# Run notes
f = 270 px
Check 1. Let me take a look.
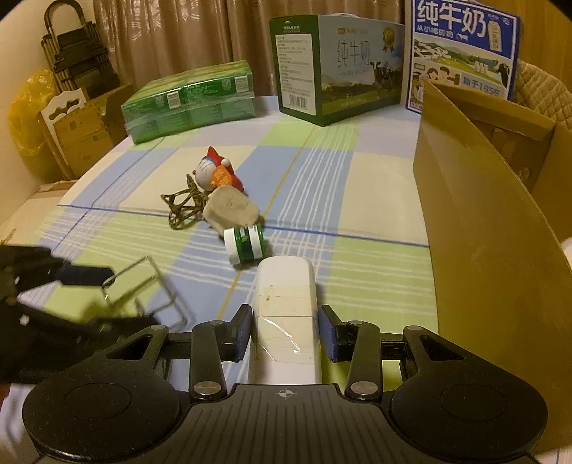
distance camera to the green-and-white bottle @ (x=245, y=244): 21.8 cm.
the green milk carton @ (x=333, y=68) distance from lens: 36.2 cm.
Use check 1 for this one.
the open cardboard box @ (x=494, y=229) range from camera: 10.4 cm.
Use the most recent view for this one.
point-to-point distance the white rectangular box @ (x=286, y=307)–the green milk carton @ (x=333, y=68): 39.9 cm.
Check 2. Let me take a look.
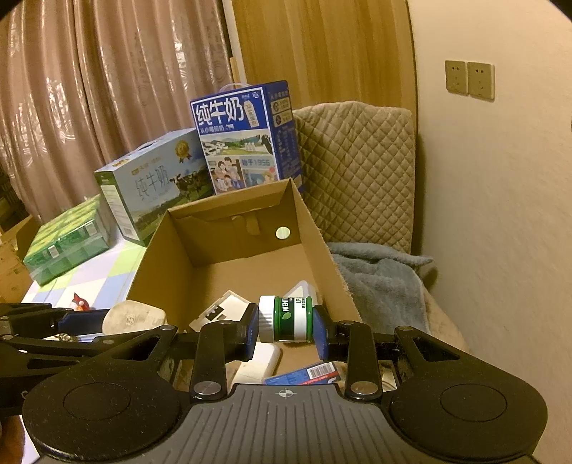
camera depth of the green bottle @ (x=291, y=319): 13.7 cm.
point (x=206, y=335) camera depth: 8.6 cm.
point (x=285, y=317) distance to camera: 13.8 cm.
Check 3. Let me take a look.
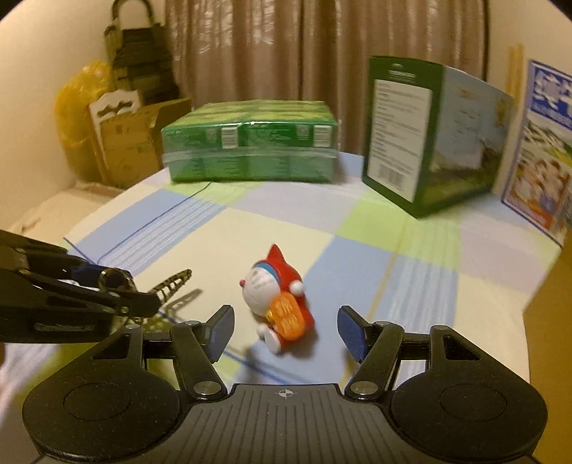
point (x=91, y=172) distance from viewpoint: 113.4 cm.
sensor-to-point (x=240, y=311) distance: 21.2 cm.
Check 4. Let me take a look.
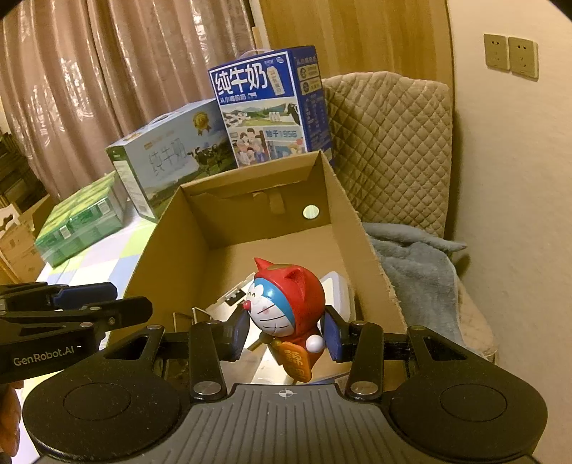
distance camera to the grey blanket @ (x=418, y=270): 58.8 cm.
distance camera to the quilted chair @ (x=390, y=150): 60.7 cm.
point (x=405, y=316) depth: 55.4 cm.
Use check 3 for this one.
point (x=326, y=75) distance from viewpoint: 109.4 cm.
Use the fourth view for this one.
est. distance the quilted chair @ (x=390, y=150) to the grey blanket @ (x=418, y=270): 30.7 cm.
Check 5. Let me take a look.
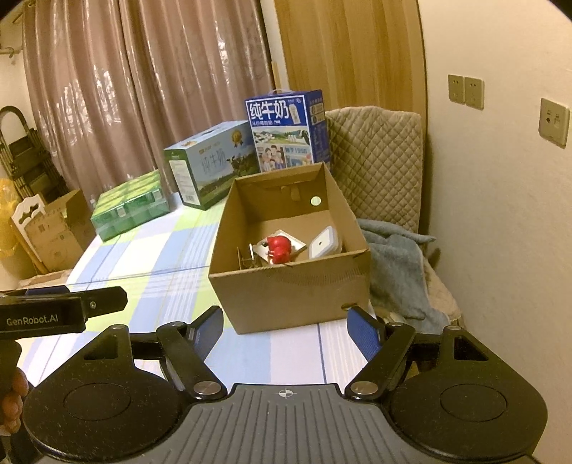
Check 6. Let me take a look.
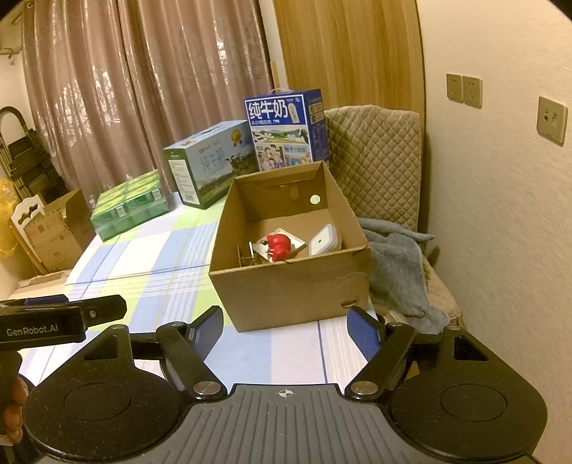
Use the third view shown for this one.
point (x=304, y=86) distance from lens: 114.2 cm.
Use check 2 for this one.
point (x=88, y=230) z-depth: 54.3 cm.
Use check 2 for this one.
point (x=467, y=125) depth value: 50.9 cm.
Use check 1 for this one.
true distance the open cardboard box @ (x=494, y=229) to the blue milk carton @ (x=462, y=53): 45.7 cm.
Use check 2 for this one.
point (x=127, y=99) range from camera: 116.0 cm.
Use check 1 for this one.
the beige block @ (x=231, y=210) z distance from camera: 23.9 cm.
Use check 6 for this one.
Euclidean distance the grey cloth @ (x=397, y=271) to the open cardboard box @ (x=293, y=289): 55.8 cm.
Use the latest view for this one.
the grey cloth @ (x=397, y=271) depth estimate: 79.7 cm.
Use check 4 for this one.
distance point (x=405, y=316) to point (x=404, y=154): 40.0 cm.
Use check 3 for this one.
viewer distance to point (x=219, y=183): 40.1 cm.
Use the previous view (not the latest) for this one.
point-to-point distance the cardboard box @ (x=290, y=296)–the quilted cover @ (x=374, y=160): 67.4 cm.
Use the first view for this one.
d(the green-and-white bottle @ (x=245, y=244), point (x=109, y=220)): 22.2 cm.
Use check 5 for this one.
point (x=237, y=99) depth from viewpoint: 143.6 cm.
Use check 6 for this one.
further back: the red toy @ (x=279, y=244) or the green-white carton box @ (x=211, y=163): The green-white carton box.
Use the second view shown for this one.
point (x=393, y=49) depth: 56.3 cm.
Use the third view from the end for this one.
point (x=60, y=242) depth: 50.6 cm.
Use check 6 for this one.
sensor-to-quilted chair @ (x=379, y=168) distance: 86.3 cm.
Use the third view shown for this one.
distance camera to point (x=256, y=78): 126.0 cm.
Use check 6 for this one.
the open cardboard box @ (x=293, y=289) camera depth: 35.8 cm.
